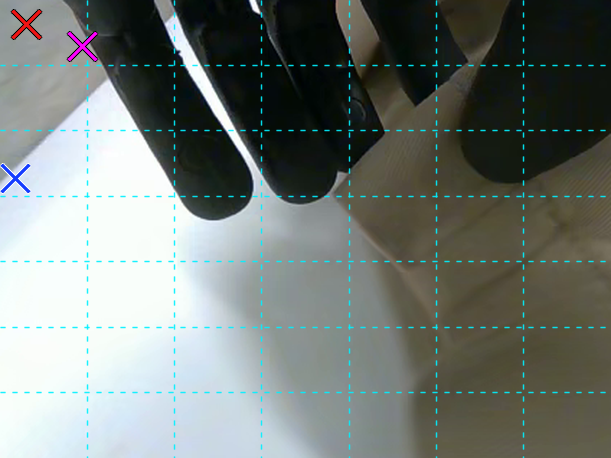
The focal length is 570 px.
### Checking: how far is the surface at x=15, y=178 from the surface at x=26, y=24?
0.124 m

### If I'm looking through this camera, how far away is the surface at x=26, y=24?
0.464 m

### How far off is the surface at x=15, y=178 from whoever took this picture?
0.455 m

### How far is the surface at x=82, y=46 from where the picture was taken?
0.488 m

